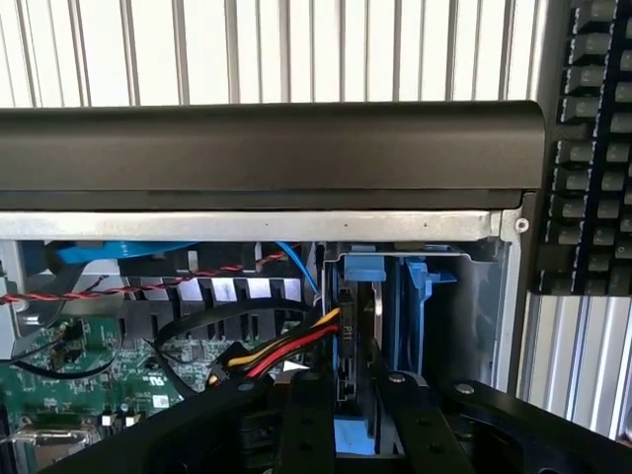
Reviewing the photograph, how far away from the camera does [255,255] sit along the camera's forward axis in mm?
207

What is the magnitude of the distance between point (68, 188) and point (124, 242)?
0.091 ft

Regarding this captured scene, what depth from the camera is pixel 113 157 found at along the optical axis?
0.137 m

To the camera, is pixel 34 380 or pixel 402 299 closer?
pixel 402 299

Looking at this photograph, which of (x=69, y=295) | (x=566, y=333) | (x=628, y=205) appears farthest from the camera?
(x=566, y=333)

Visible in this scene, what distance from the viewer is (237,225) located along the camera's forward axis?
0.141m

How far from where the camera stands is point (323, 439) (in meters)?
0.077

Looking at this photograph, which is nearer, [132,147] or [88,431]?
[132,147]

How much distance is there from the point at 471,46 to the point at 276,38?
0.146 m

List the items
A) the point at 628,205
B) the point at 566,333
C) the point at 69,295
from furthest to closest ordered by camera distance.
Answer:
the point at 566,333, the point at 628,205, the point at 69,295

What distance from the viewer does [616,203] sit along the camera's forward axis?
0.866ft

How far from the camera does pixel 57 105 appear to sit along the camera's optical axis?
30.8 cm

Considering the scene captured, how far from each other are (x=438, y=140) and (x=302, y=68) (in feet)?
0.648

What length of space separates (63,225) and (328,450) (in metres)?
0.130

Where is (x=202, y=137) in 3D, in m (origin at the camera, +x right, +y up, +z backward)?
(-0.039, 0.036, -0.135)

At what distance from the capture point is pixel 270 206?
13.9cm

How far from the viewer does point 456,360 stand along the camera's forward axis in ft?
0.679

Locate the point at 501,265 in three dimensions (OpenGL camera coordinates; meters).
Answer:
(0.072, -0.009, -0.149)

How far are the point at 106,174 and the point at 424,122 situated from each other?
0.114m

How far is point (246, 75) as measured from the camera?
0.978 ft

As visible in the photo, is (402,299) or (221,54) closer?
(402,299)

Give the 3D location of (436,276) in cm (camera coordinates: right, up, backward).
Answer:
(5.6, -1.6, -17.9)

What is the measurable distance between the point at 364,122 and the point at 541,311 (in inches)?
10.74
